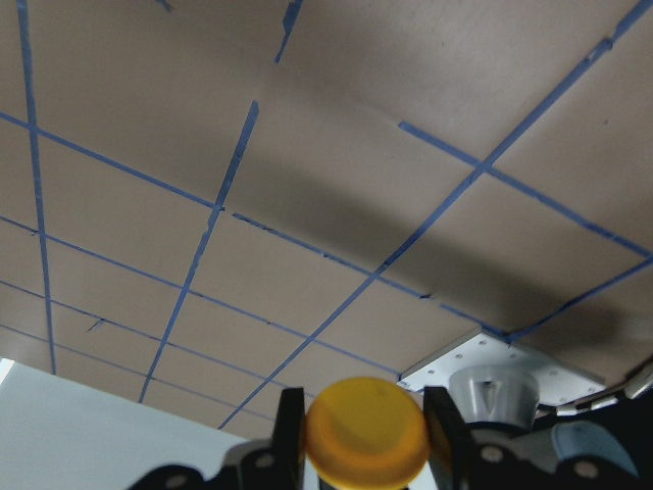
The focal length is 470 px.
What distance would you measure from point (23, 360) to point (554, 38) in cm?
137.3

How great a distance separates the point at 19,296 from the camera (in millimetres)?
943

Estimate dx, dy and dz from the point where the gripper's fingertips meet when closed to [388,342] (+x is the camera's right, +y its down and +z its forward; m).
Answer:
(0.090, 0.105, 0.642)

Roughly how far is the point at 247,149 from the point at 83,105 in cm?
19.1

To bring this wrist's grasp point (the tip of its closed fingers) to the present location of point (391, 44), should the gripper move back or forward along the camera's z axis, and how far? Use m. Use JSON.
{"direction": "forward", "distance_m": 0.250}

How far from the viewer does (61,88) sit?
51.9 cm

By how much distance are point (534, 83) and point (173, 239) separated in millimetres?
512

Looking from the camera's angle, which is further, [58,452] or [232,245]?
[58,452]

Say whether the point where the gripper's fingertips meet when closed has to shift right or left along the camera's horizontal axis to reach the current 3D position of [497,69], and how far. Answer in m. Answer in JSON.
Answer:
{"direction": "right", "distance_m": 0.135}

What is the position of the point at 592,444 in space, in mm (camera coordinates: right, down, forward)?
(328, 245, 584)

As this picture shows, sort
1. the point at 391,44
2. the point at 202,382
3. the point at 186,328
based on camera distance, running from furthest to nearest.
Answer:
1. the point at 202,382
2. the point at 186,328
3. the point at 391,44

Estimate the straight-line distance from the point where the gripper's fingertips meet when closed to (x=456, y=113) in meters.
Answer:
0.36

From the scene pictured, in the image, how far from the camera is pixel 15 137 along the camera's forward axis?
23.32 inches

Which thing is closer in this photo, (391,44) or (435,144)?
(391,44)

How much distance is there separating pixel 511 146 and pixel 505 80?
0.07 meters

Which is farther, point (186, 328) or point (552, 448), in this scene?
point (186, 328)

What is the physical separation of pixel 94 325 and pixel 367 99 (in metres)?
0.80

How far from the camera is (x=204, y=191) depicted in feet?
1.98

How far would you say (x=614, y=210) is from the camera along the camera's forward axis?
500 millimetres

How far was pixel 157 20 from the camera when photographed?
436 millimetres

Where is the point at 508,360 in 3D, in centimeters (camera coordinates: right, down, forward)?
(28.4, 17.9, 74.3)

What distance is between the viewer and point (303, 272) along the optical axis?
2.282ft

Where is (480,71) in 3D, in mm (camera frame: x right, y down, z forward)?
(133, -153, 415)

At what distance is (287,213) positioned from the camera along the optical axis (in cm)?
60.6

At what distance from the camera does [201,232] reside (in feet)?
2.20

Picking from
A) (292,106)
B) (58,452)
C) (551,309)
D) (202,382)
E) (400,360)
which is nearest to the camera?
(292,106)

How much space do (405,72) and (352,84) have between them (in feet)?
0.17
